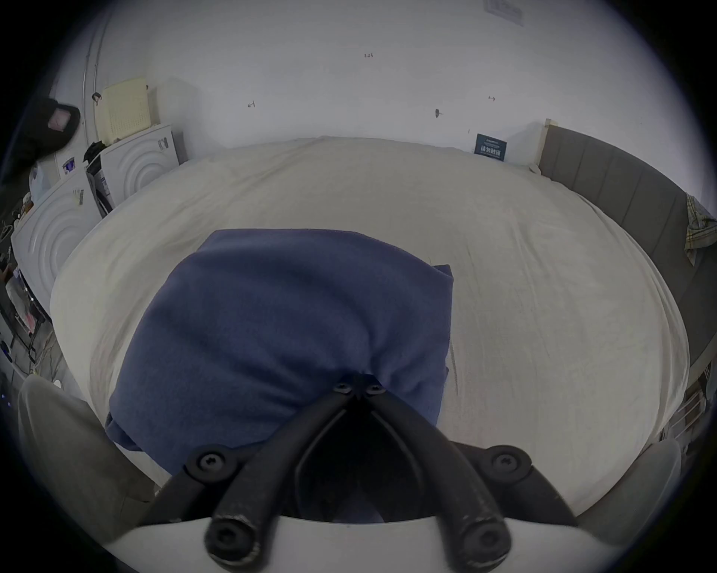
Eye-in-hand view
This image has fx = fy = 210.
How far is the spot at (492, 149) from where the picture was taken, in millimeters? ~808 millimeters
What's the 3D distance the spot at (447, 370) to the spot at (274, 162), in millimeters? ~571 millimeters
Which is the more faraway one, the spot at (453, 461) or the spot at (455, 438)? the spot at (455, 438)
